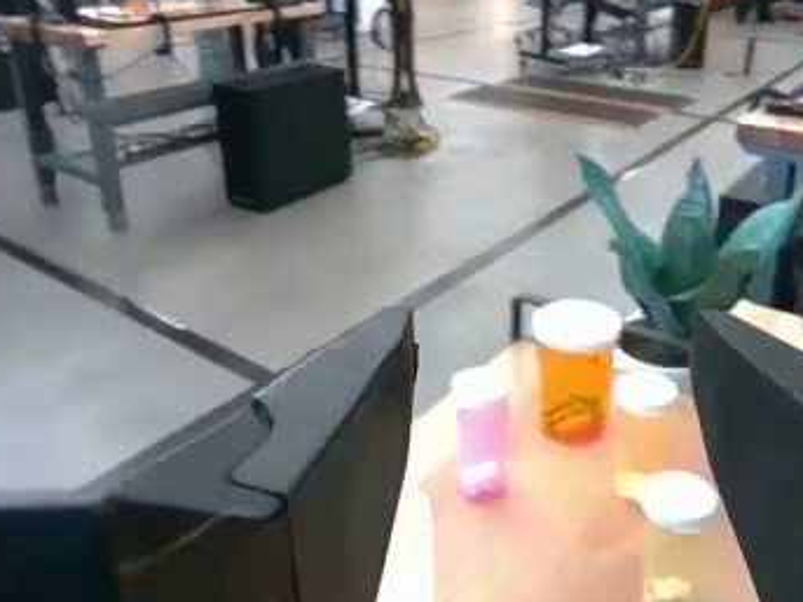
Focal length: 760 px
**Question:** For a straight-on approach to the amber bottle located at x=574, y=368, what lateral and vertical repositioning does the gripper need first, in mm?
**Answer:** 29 to the right, 159 down

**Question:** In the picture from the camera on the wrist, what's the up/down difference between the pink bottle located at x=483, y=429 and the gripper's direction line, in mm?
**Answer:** 164 down

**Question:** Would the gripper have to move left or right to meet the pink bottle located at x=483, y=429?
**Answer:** left

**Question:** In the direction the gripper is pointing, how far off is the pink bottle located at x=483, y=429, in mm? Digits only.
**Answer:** 208

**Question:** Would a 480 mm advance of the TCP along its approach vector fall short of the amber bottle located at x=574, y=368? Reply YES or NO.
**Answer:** NO

